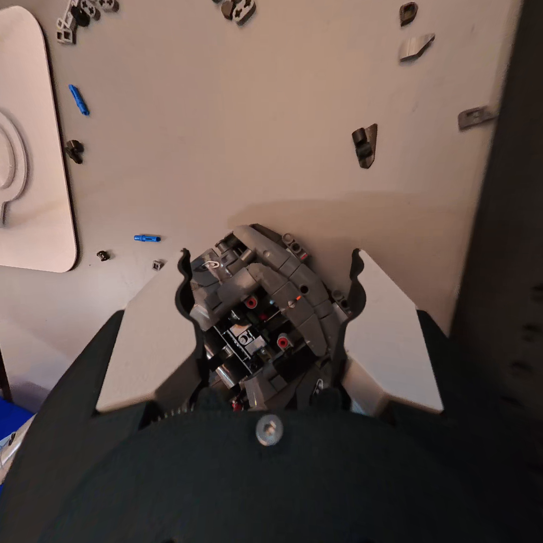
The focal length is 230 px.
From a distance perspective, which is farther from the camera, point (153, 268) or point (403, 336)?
point (153, 268)

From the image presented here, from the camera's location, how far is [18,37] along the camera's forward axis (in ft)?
0.64

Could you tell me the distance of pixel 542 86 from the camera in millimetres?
105

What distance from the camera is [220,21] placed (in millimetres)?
151

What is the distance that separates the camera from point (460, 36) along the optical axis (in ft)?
0.39

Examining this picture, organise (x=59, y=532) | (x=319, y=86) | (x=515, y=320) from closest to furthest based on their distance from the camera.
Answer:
(x=59, y=532), (x=515, y=320), (x=319, y=86)

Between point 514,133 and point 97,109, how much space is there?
0.28 m

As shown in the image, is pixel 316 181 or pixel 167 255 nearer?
pixel 316 181

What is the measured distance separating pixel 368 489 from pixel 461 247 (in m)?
0.15

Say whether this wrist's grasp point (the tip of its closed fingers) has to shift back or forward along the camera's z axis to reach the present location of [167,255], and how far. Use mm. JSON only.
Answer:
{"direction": "forward", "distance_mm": 49}

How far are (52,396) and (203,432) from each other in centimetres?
4.3

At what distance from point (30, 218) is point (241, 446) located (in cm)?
32.0

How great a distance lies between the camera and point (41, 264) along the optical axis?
24.4 centimetres

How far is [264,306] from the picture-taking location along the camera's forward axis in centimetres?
15.0

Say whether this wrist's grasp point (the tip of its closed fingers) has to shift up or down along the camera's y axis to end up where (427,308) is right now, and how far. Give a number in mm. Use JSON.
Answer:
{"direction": "down", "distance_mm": 40}

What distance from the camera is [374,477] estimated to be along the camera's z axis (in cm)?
4.3

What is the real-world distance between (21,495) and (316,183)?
0.17 metres

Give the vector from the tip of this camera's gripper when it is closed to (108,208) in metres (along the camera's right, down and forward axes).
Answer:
(-0.149, -0.042, 0.057)

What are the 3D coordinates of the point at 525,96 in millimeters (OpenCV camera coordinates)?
(122, -84, 109)

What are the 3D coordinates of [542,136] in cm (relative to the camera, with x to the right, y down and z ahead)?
(12.7, -6.3, 10.6)

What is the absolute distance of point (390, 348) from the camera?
0.234 feet

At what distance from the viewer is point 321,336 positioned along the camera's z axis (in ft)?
0.44

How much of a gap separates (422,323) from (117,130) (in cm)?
25.1

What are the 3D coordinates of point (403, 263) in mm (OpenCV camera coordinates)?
(86, -5, 148)

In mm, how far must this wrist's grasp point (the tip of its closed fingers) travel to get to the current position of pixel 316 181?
54

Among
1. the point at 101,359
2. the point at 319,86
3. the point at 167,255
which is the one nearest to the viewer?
the point at 101,359

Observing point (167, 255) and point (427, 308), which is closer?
point (427, 308)
